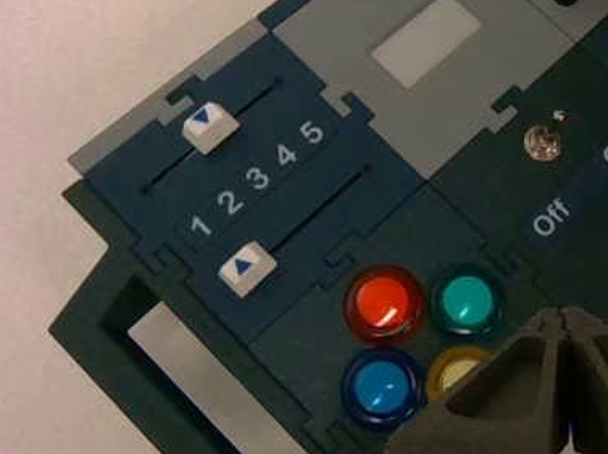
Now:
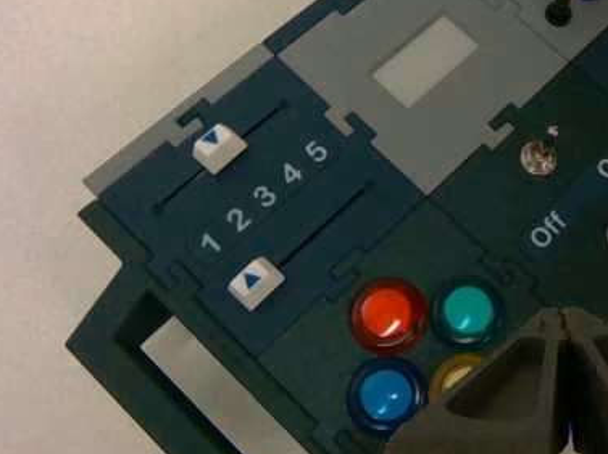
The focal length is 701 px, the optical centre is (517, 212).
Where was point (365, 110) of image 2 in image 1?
[363, 90]
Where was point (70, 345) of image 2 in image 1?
[53, 331]
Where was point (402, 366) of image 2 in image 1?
[398, 357]
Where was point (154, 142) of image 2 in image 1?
[142, 120]
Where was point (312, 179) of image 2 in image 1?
[306, 161]
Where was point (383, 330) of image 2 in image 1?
[378, 320]
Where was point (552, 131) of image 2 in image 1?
[557, 115]
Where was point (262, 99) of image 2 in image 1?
[255, 76]
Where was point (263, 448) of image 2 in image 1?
[255, 436]
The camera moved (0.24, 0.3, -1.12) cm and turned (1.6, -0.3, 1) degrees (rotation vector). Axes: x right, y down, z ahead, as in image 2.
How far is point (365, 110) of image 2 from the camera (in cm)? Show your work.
Same point in image 1: (363, 90)
Lens distortion: small
Corrected for the turn = (363, 90) rotated by (-1.6, 0.3, -1) degrees = (366, 113)
Shift in y = 113 - 110 = 3 px, too small to triangulate
Estimated depth ≈ 32.0 cm
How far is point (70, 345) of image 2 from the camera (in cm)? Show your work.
Same point in image 1: (53, 331)
Lens distortion: small
Corrected for the turn = (53, 331) rotated by (-1.6, 0.3, -1) degrees = (58, 359)
Shift in y = 359 - 345 = 14 px
Pixels from centre = 359 - 212 = 147 px
Depth = (focal length × move down - pixels from centre × move ahead) / shift = (701 × 0.3 - 147 × (-1.12)) / 14 = (210.3 - (-164.64)) / 14 = 374.94 / 14 = 26.8 cm
